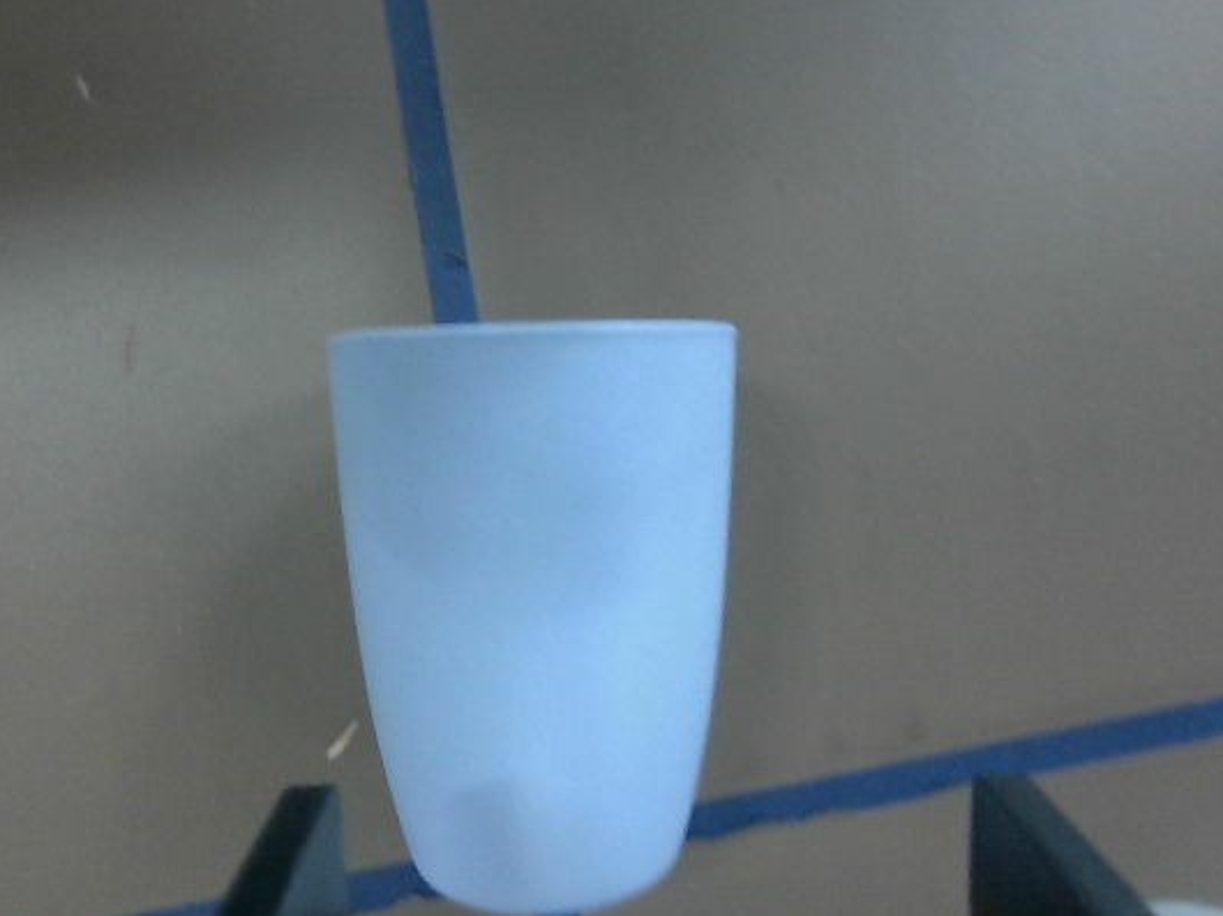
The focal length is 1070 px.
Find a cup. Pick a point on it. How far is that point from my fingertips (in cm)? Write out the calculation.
Where the fingertips would meet: pixel (649, 811), depth ≈ 16.0 cm
Cup: pixel (536, 467), depth ≈ 17.8 cm
Forward = object depth − fingertip depth = 17.8 − 16.0 = 1.8 cm
Right of the fingertips ≈ -1.7 cm
Down from the fingertips ≈ -5.1 cm
Straight-line distance = √(forward² + right² + down²) = √(1.8² + (-1.7)² + (-5.1)²) = 5.7 cm
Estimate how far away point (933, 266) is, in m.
0.258
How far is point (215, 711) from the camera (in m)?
0.238
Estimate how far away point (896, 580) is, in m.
0.254
